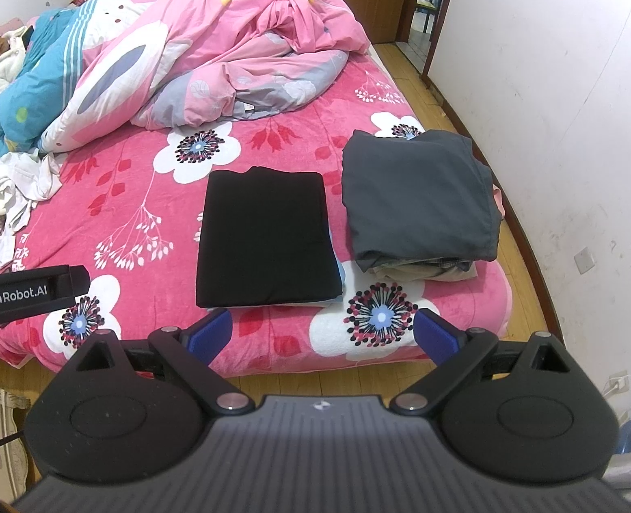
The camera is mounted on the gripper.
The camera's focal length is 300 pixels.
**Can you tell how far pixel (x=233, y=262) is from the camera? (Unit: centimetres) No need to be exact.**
49 cm

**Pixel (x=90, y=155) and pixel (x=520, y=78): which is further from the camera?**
Pixel (x=520, y=78)

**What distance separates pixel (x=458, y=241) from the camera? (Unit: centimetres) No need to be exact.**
43 cm

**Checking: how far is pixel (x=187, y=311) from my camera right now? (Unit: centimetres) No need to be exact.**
51 cm

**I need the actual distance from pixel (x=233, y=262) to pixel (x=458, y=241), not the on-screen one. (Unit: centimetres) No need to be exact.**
36 cm

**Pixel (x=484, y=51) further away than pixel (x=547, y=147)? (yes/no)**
Yes

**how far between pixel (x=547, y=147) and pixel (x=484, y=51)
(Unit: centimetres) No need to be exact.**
69 cm

